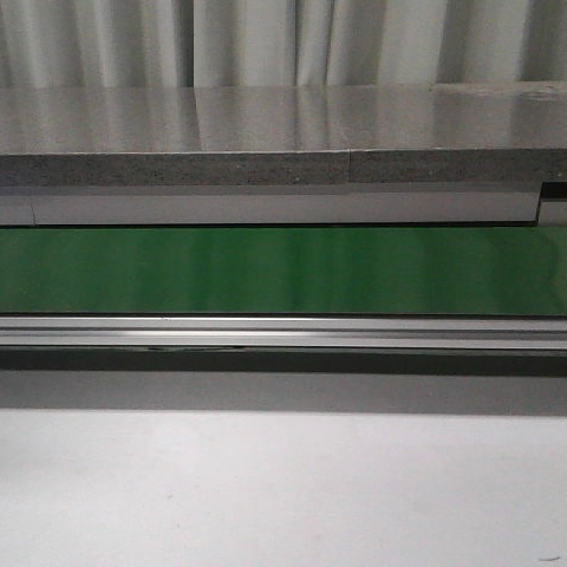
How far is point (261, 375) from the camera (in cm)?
41.5
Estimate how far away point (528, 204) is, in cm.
67.4
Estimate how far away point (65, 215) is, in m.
0.699
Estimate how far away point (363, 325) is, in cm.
35.6
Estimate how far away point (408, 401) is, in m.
0.384
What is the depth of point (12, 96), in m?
1.333
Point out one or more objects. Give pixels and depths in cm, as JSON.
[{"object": "green conveyor belt", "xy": [397, 271], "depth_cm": 40.6}, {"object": "grey cabinet front panel", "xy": [217, 203], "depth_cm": 69.2}]
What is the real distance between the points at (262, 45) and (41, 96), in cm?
49.0
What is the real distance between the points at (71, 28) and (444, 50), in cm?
80.7
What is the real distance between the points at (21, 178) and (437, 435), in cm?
53.9
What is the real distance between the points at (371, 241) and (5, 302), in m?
0.269
